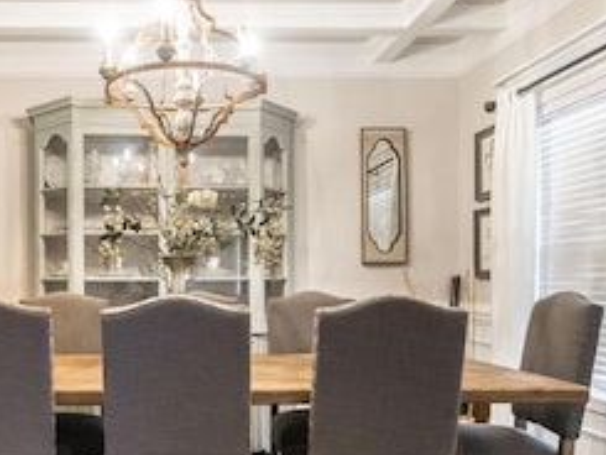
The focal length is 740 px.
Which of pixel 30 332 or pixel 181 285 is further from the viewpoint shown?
pixel 181 285

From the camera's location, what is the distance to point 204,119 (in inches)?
179

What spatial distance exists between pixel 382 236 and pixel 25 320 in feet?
10.2

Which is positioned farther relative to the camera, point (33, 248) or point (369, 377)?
point (33, 248)

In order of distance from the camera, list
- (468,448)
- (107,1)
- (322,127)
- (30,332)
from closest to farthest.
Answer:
(30,332) < (468,448) < (107,1) < (322,127)

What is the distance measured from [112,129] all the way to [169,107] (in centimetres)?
158

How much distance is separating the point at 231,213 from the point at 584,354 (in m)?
2.30

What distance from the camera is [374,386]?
7.33 ft

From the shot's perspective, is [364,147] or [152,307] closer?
[152,307]

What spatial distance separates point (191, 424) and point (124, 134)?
8.53 ft

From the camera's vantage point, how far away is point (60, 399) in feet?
7.06

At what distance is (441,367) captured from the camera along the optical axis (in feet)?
7.44

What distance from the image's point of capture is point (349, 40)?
15.3 ft

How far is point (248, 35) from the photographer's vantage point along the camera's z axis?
2.78m

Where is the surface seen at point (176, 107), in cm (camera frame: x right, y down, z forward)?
(-49, -45, 278)

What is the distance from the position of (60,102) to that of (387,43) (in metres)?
1.95

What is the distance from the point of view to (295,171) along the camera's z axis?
482 cm

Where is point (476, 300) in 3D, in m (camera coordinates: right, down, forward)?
(1.02, 0.46, 4.74)

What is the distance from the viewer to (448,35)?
460cm

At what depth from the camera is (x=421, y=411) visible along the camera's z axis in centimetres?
227

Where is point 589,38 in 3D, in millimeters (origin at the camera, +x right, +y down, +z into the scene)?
(1207, -808, 3533)

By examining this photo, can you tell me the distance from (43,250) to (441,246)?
2.53 meters

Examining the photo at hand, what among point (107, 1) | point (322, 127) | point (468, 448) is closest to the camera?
point (468, 448)
